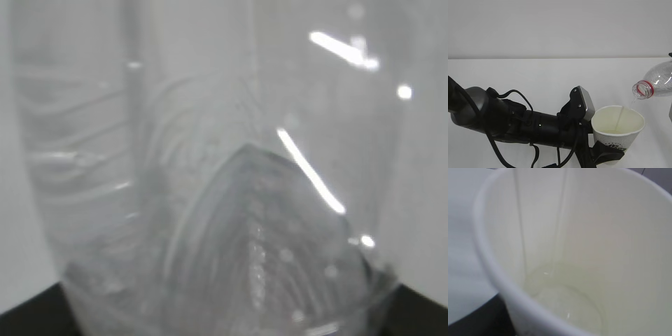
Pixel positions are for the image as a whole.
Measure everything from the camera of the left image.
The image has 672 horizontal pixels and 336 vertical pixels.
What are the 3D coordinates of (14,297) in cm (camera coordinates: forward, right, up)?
(30.1, -18.3, -12.4)

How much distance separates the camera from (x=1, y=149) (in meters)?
0.282

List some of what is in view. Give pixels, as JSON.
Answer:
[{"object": "clear ribbed bottle", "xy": [231, 211]}]

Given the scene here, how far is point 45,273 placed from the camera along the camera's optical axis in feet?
1.108

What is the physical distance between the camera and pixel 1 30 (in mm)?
284

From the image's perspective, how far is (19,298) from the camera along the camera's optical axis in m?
0.305

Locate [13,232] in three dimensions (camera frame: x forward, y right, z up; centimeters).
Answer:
(29.6, -18.1, -6.6)

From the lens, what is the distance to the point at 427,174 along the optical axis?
0.347m

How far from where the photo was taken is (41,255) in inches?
13.06

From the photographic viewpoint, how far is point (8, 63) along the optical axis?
28.8 cm

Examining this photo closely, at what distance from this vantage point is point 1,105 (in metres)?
0.282
